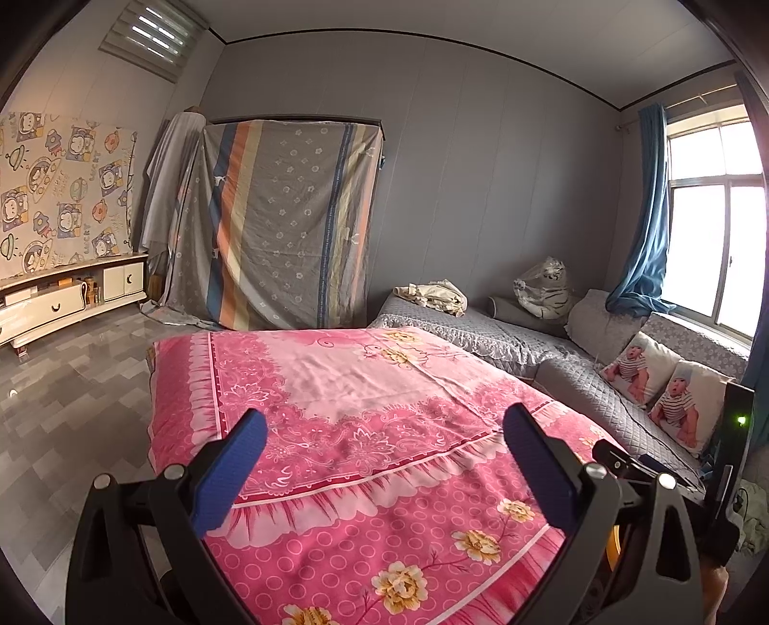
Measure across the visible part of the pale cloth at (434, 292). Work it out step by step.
Physical span ~ 42.8 cm
Opposite edges: (408, 285), (467, 302)
Span in the image = sqrt((467 - 408)**2 + (302 - 285)**2) = 61 px
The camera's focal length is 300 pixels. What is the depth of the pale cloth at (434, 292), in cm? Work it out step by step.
Depth = focal length * physical span / span in the image = 300 * 42.8 / 61 = 210.5 cm
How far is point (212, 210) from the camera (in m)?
1.84
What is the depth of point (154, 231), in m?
1.92
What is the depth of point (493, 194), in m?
2.17
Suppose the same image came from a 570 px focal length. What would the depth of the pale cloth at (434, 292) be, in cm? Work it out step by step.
Depth = focal length * physical span / span in the image = 570 * 42.8 / 61 = 399.9 cm
